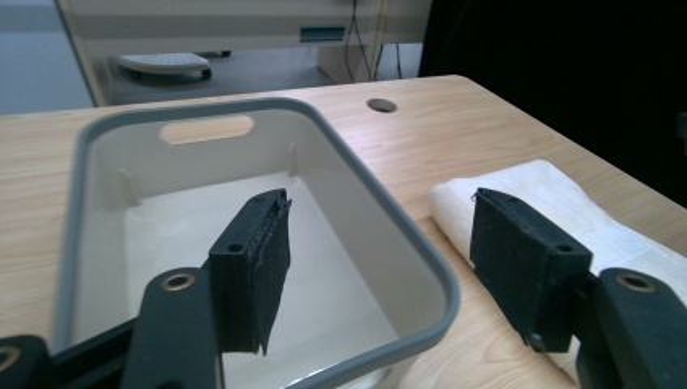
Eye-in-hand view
Need depth of point <537, 357> from the camera. In millimeters, please. Answer: 266 millimetres.
Next: point <180, 159> or point <517, 312>, which is closer to the camera? Answer: Point <517, 312> is closer.
Which one is more distant from the lens: point <206, 78> or point <91, 20>? Answer: Point <206, 78> is deeper.
camera to point <109, 80> longer than camera to point <245, 328>? Answer: Yep
I need the actual distance from point <206, 78> to point <537, 357>, not the on-screen one. In millimeters, please. Answer: ~1914 millimetres
